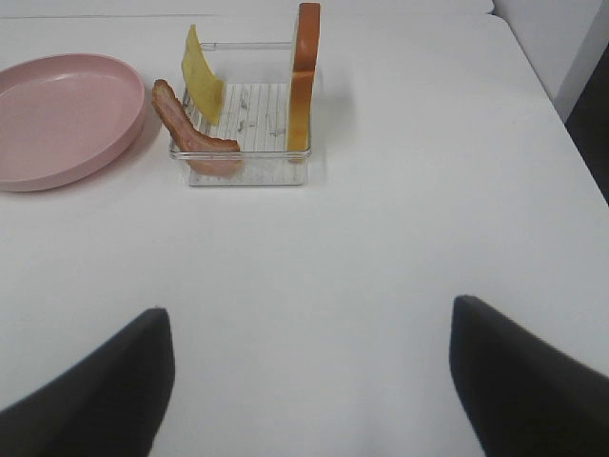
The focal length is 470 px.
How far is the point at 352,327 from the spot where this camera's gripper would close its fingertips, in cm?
26.3

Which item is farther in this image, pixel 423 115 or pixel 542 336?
pixel 423 115

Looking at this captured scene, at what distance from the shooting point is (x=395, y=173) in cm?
48.2

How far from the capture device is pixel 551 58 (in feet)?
1.857

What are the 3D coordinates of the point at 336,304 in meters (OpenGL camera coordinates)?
(0.026, -0.076, -0.387)

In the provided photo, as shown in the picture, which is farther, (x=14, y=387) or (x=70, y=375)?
(x=14, y=387)

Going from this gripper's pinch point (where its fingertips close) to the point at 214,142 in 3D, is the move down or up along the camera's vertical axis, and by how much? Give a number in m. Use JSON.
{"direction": "up", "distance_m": 0.098}

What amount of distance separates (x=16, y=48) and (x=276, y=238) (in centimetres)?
47.3

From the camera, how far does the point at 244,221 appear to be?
0.445 meters

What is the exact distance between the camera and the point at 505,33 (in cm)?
65.0

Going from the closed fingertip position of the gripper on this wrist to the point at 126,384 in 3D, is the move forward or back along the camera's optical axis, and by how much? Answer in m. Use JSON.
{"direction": "back", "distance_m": 0.029}

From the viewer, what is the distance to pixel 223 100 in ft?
1.846

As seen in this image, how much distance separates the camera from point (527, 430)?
0.280 feet

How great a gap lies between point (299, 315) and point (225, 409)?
3.46 inches

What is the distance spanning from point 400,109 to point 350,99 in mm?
59

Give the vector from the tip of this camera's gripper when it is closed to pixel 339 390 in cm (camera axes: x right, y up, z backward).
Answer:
(2.5, -9.8, -22.2)

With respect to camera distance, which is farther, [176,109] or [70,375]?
[176,109]

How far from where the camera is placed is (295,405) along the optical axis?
336 mm

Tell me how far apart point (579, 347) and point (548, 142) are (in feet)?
0.775

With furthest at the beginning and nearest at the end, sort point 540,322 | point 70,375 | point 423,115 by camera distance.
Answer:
point 423,115
point 540,322
point 70,375

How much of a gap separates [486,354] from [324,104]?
0.483 m

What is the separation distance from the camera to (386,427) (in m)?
0.325

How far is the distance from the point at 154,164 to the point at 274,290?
0.201 m

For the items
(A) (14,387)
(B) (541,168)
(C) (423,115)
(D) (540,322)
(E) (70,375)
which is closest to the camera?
(E) (70,375)

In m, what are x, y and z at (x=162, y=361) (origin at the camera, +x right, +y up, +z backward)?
(-0.033, -0.035, -0.110)

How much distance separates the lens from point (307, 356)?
0.359m

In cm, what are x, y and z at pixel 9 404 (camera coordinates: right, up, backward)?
(-20.8, -13.7, -33.8)
